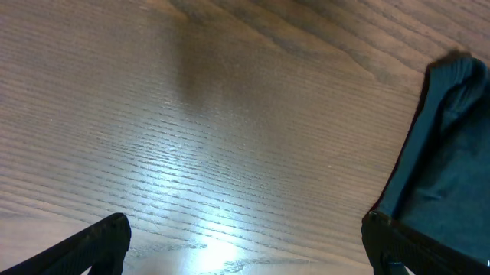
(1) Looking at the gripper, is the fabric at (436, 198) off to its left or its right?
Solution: Right
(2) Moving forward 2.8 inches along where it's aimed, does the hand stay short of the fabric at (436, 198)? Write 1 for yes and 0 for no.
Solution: 1
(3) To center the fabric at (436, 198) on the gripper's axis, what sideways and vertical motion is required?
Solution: 7.5 inches to the right; 3.6 inches down
